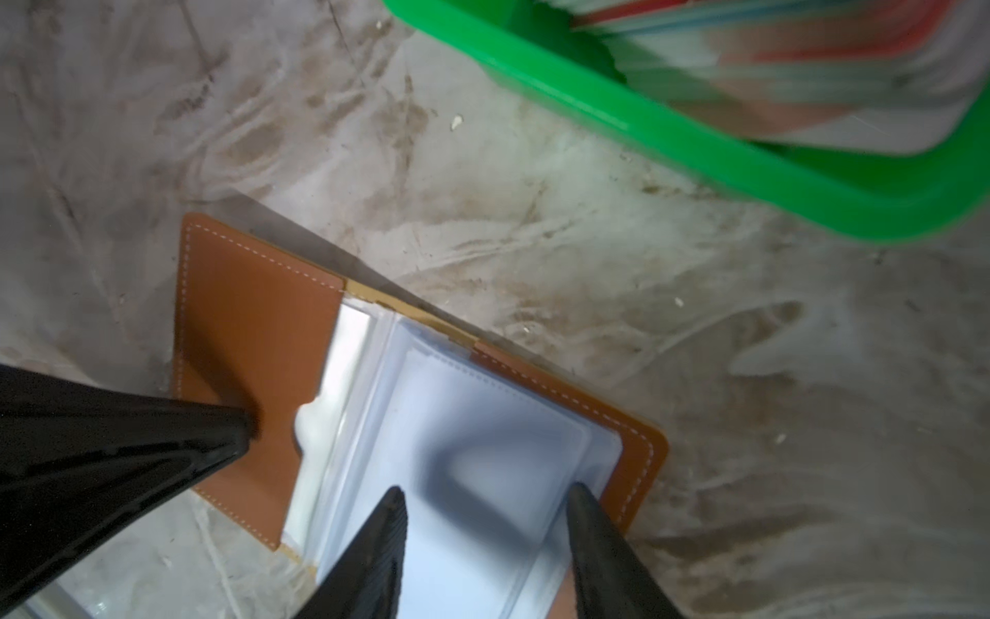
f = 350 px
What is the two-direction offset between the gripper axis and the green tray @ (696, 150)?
32mm to the right, 84mm up
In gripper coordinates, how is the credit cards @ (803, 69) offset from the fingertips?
51mm to the right, 94mm up, 3mm forward
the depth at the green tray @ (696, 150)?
approx. 51mm
